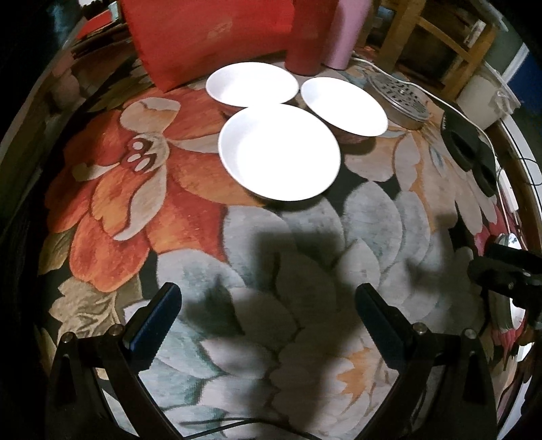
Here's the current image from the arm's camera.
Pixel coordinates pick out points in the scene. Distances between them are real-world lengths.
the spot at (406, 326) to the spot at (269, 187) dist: 16.2 cm
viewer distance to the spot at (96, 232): 17.4 cm
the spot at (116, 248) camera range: 17.3 cm
